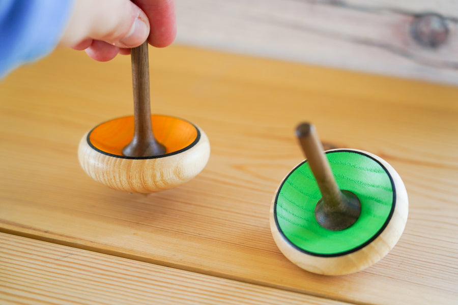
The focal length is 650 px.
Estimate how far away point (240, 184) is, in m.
0.333
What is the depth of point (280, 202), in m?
0.283
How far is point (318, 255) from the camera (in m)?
0.260
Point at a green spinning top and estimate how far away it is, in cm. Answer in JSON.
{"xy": [337, 209], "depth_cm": 26.9}
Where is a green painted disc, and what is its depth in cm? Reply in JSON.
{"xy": [309, 194], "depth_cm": 28.7}
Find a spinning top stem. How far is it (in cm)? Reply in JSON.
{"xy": [142, 108], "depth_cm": 31.0}
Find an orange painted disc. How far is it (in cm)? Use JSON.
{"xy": [161, 129], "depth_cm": 33.6}
